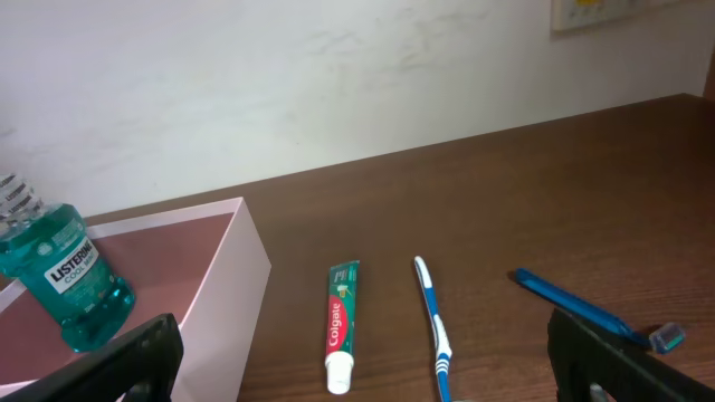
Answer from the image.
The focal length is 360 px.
> How much more depth does the bottle at pixel (62, 274) have than the blue razor at pixel (587, 307) in m? Number only.
0.044
> Which object lies further away from the lens, the blue-white toothbrush at pixel (440, 337) or the spot at (349, 168)?
spot at (349, 168)
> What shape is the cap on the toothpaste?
Round, like a short cylinder
> Which has more distance from the camera: the toothpaste tube at pixel (340, 324) or the spot at (684, 128)?
spot at (684, 128)
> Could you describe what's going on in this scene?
Some bathroom items, including a Colgate tube, a toothbrush and a blue razor, are spread out on a dark brown table against a pale wall. On the left, a teal Listerine bottle is tilted over an open, light-coloured box. Dark gripper fingers reach in from the bottom of the view.
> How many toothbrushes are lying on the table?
One
